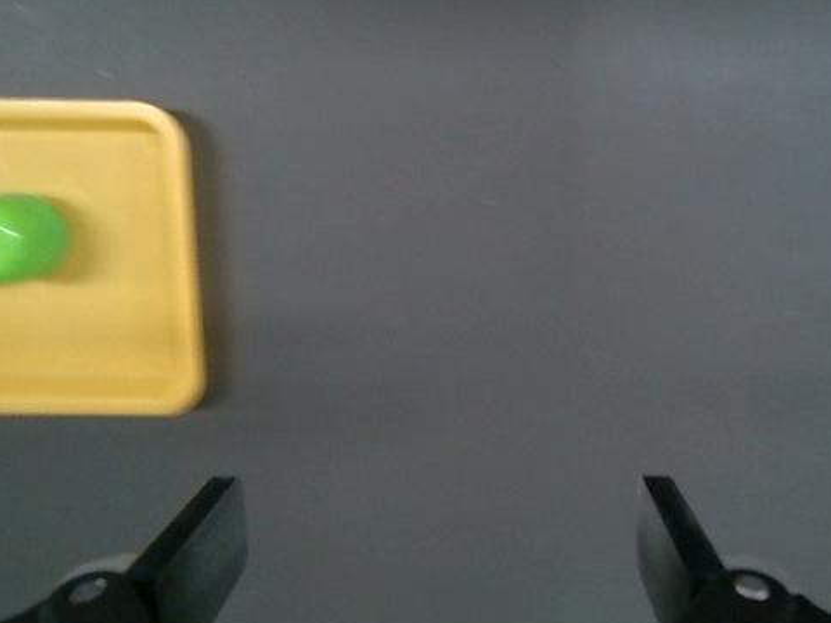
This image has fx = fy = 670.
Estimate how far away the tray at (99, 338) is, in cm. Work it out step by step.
True size ≈ 26.6 cm
Edge pixels: (58, 101), (58, 412)
Apparent size = 412 − 101 = 311 px
Depth = focal length × true size ÷ apparent size = 670 × 26.6 ÷ 311 = 57.3 cm
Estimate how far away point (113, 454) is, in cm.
61.5
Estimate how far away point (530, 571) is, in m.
0.644
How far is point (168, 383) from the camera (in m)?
0.589
